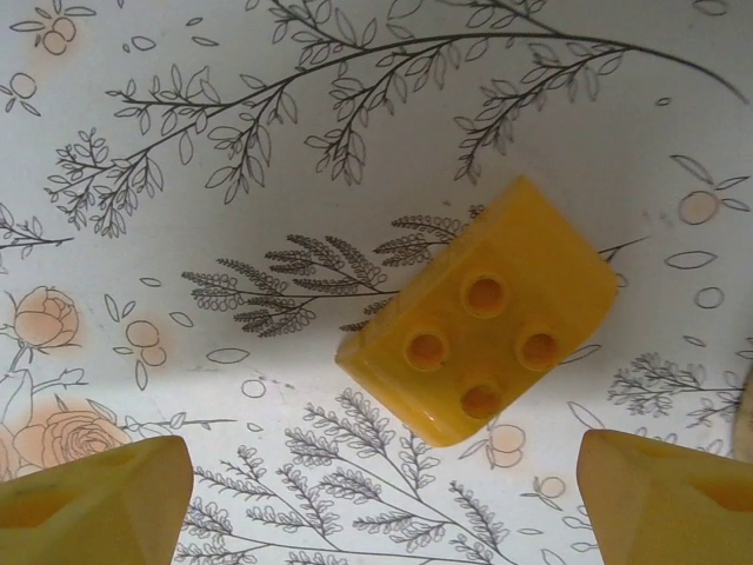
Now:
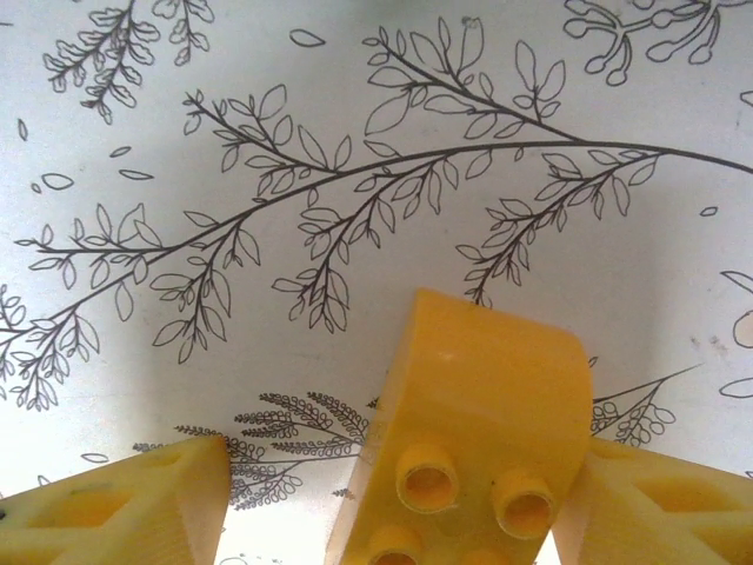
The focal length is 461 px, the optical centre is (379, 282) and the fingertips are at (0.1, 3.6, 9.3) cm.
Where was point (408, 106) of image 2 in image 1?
out of view
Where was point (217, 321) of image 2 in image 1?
[258, 170]
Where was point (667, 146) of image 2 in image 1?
[632, 43]
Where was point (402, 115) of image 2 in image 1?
[419, 5]
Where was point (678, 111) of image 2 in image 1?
[641, 12]
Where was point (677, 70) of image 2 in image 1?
out of view
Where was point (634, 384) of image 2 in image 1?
[595, 249]
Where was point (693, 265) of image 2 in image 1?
[648, 148]
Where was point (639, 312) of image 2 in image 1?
[601, 185]
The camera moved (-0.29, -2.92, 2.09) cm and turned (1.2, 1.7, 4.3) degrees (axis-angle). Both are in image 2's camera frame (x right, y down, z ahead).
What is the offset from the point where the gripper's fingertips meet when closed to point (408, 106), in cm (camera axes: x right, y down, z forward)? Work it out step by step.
Same point in image 1: out of view, so can't triangulate
Estimated depth ≈ 7.7 cm
Right of the camera = (x − centre x) × depth / focal length = (408 − 379) × 7.7 / 461 = 0.5 cm
Down from the camera = (y − centre y) × depth / focal length = (106 − 282) × 7.7 / 461 = -2.9 cm
Offset = (right, down, depth) − fingertips = (0.5, -2.9, 7.7) − (0.1, 3.6, 9.3) = (0.4, -6.5, -1.6) cm
Between the fingers? no
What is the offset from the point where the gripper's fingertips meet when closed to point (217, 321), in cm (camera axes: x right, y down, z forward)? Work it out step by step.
Same point in image 1: (258, 170)
Lens distortion: small
With the camera's turn undone = (258, 170) rotated by (-1.2, -1.7, -4.3) degrees = (236, 189)
Parallax in y = 189 − 321 = -132 px
Pixels from centre = 189 − 282 = -93 px
Depth = (focal length × move down − pixels from centre × move ahead) / parallax = (461 × (-2.92) − (-93) × 2.09) / (-132) = (-1346.12 − (-194.37)) / (-132) = -1151.75 / (-132) = 8.7 cm
Right of the camera = (x − centre x) × depth / focal length = (217 − 379) × 8.7 / 461 = -3.1 cm
Down from the camera = (y − centre y) × depth / focal length = (321 − 282) × 8.7 / 461 = 0.7 cm
Offset = (right, down, depth) − fingertips = (-3.1, 0.7, 8.7) − (0.1, 3.6, 9.3) = (-3.2, -2.9, -0.6) cm
Between the fingers? no
